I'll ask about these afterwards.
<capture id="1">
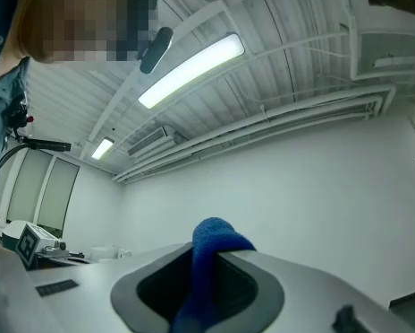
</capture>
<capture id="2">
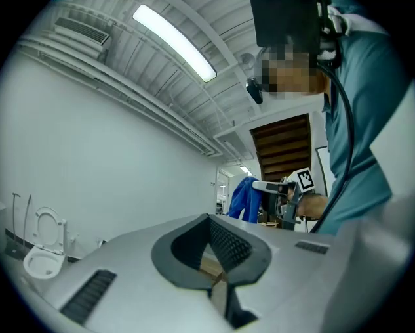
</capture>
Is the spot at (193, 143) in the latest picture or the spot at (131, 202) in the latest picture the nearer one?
the spot at (131, 202) in the latest picture
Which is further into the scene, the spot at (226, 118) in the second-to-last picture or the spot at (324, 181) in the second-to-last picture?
the spot at (226, 118) in the second-to-last picture
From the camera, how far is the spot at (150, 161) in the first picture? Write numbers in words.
eight feet
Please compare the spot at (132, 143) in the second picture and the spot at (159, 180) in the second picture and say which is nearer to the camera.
the spot at (132, 143) in the second picture
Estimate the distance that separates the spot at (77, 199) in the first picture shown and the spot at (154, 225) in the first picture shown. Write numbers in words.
eight feet
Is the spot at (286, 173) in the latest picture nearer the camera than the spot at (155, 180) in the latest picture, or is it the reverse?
the spot at (155, 180) in the latest picture
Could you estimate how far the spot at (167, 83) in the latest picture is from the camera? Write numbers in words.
four feet
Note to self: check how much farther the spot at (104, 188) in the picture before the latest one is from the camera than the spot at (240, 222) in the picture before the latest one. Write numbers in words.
six feet
